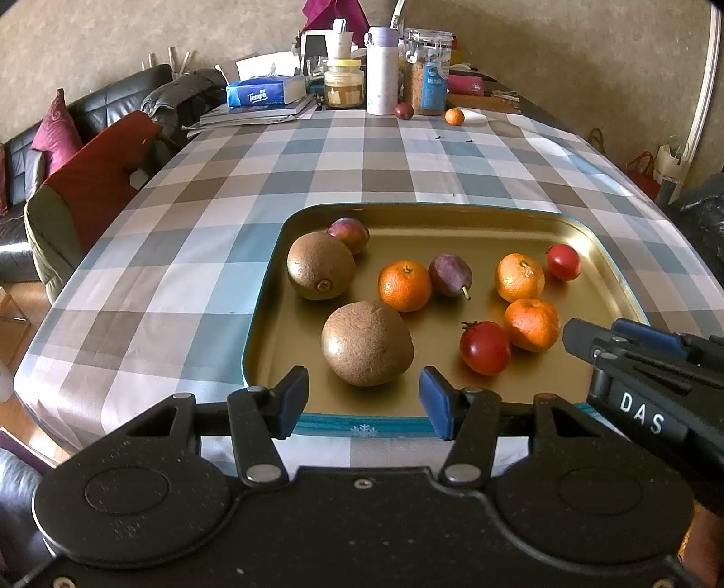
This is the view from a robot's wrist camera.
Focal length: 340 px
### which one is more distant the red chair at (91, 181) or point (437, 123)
Point (437, 123).

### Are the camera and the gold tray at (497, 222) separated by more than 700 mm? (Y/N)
N.

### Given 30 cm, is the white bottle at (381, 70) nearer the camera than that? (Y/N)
N.

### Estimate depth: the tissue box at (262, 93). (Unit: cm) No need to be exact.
64 cm.

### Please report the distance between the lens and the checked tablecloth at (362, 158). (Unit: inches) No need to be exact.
19 in.

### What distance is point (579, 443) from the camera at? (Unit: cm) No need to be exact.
6 cm.

